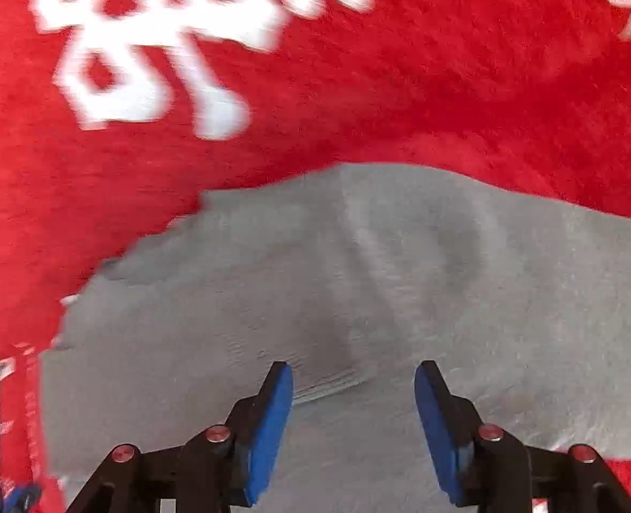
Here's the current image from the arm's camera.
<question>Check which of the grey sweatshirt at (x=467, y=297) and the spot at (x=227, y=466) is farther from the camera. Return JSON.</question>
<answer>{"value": "grey sweatshirt at (x=467, y=297)"}</answer>
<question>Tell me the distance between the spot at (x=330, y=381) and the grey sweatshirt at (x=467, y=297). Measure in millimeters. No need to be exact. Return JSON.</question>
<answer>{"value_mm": 76}</answer>
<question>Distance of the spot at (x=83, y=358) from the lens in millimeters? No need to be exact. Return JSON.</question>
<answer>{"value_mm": 255}</answer>
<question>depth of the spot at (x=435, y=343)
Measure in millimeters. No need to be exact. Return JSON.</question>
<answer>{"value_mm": 137}</answer>
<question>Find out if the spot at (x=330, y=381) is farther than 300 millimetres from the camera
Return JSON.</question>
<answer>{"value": false}</answer>
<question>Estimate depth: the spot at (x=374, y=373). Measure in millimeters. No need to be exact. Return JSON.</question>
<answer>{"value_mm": 143}</answer>
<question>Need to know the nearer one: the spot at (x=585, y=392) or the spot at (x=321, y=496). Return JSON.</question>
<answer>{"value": "spot at (x=585, y=392)"}</answer>
